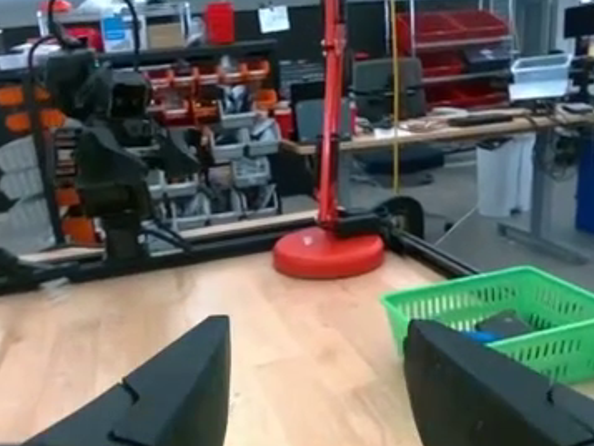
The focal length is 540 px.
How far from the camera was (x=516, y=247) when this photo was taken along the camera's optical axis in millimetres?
3159

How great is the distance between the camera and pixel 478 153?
3.63 meters

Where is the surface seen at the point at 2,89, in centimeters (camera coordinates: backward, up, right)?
(-239.5, 61.3, -135.1)

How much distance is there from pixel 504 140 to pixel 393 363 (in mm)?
3310

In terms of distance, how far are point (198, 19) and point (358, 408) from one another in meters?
2.17

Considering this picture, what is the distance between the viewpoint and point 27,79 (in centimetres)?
234.1

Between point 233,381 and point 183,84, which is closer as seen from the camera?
point 233,381

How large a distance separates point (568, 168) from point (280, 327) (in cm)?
323.8

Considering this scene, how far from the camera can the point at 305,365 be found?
1.543 ft

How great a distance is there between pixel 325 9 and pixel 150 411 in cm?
70.2

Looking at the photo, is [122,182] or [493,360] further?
[122,182]

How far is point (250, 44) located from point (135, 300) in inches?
72.26

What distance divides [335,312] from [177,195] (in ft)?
5.87

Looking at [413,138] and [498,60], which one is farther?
[498,60]

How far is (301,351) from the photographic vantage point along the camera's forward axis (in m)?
0.49

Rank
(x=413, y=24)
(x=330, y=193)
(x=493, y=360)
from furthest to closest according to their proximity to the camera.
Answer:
(x=413, y=24)
(x=330, y=193)
(x=493, y=360)

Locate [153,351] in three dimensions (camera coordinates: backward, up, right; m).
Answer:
(-0.511, -0.126, -0.140)

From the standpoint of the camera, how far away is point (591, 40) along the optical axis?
194.11 inches

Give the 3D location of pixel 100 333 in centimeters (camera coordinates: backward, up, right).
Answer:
(-55.4, -11.8, -20.9)

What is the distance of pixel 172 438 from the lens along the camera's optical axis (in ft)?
0.20

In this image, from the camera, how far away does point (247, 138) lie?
2.29m

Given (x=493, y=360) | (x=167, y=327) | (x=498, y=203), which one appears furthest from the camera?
(x=498, y=203)

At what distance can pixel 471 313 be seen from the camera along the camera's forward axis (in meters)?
0.49
